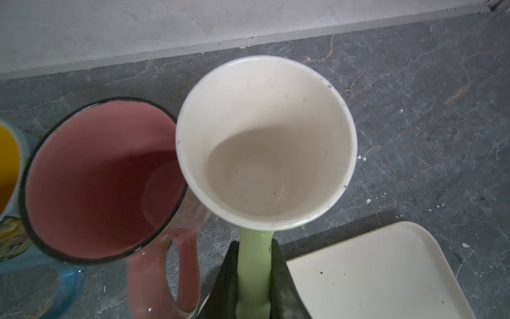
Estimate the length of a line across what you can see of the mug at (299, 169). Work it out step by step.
Physical size ≈ 6.7 cm
Edge pixels: (205, 205), (356, 148)
Apparent size = √((356 − 205)² + (205 − 148)²) = 161 px
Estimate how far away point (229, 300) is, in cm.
5.6
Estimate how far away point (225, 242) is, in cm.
19.6
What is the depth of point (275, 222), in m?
0.063
